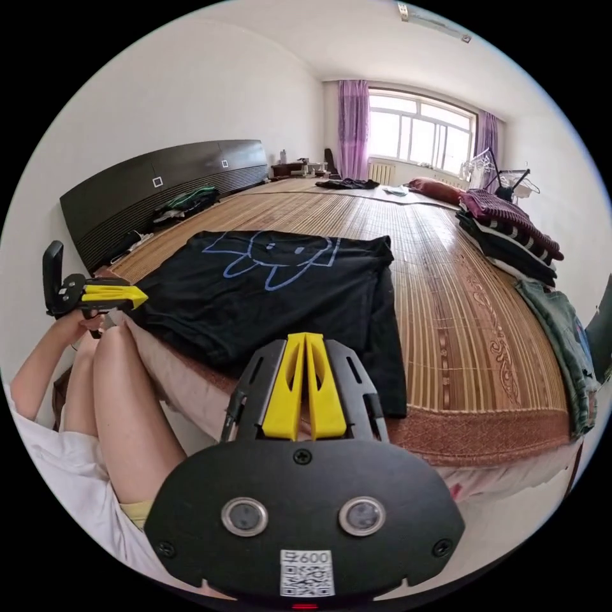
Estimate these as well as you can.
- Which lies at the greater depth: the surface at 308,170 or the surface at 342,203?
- The surface at 308,170.
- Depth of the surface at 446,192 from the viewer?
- Roughly 103.5 cm.
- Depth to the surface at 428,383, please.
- Roughly 24.6 cm.
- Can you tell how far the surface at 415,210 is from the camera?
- Roughly 86.1 cm.
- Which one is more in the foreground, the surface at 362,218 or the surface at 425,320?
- The surface at 425,320.
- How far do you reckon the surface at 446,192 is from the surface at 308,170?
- Roughly 224.0 cm.
